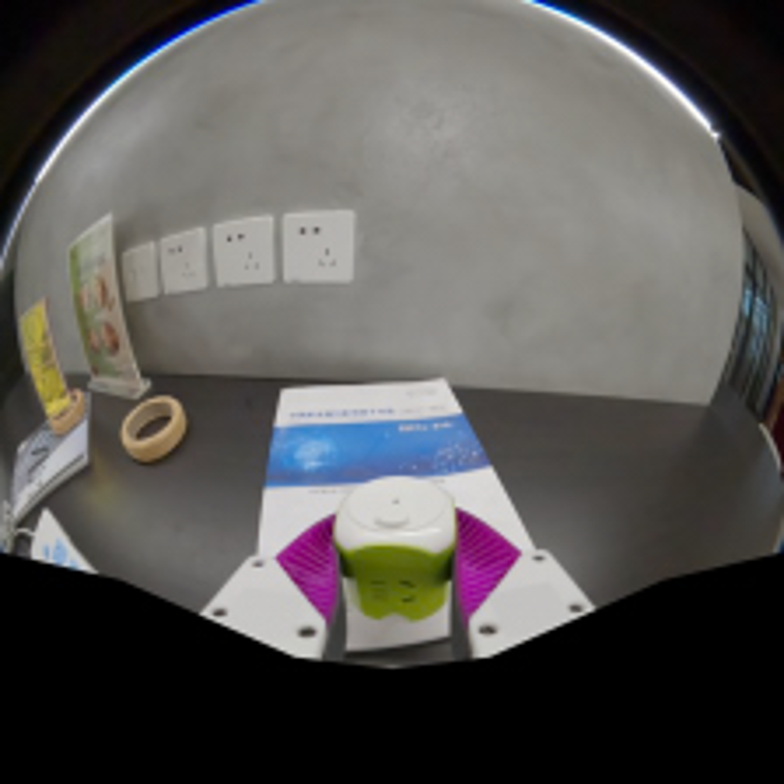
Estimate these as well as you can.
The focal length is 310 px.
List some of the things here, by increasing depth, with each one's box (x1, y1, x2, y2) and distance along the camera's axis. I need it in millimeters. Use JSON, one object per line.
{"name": "blue and white book", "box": [259, 378, 532, 651], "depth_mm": 305}
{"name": "white wall socket", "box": [161, 228, 210, 294], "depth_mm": 317}
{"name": "white wall socket", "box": [214, 217, 276, 287], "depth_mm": 321}
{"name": "white wall socket", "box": [284, 210, 357, 284], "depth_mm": 326}
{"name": "beige tape roll", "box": [119, 396, 186, 462], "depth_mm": 328}

